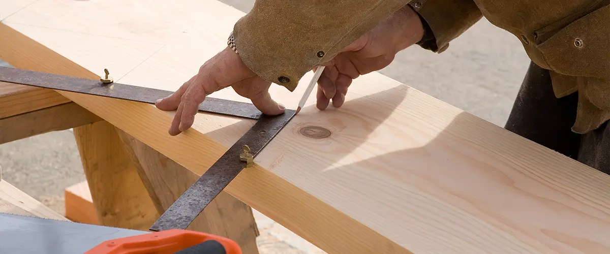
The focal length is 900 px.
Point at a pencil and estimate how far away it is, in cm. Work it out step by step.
Pixel: (310, 88)
Edges: (295, 114), (321, 66)
Size in the image = sqrt((321 - 295)**2 + (114 - 66)**2) = 55 px
Physical size ~ 9.5 cm
Distance from the camera = focal length * physical size / size in the image = 900 * 9.5 / 55 = 155.5 cm
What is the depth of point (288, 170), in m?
1.391
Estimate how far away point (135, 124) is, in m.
1.587
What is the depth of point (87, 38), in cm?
174.2
